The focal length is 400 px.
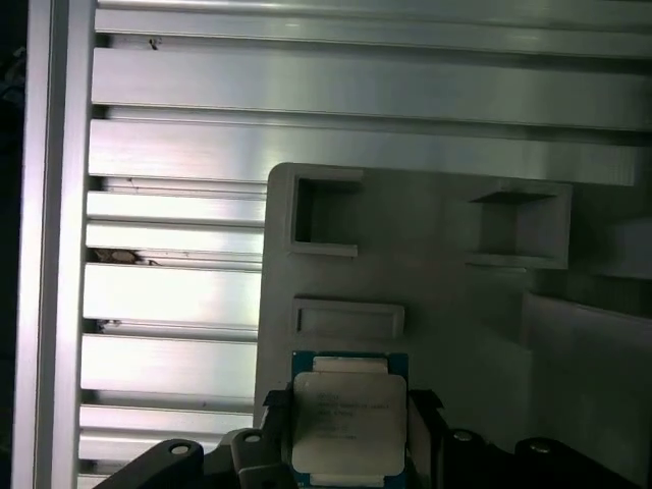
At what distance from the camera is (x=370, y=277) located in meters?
0.216

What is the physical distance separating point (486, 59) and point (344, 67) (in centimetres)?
7.9

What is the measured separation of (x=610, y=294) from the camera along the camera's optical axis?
215 millimetres

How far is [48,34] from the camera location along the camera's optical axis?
22.1 cm

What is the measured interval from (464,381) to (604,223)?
0.373 feet

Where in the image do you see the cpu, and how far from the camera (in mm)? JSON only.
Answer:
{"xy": [348, 423], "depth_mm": 145}

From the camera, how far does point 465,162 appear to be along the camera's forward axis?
220 millimetres

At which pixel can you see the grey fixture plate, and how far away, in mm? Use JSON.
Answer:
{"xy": [457, 296], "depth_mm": 216}

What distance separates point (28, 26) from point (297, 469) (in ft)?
0.880

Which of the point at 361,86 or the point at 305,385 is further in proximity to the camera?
the point at 361,86

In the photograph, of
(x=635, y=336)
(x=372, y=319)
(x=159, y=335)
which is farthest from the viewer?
(x=159, y=335)

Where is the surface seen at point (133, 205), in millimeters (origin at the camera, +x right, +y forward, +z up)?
(-106, 222, 25)

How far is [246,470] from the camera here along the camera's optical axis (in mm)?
92

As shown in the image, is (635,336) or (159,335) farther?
(159,335)

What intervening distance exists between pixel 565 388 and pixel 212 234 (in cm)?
21.0

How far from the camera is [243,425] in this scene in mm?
223

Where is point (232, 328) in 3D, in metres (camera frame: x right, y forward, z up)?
(-0.052, 0.223, -0.044)

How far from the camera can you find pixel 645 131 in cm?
21.9

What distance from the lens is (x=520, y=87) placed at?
0.220 meters
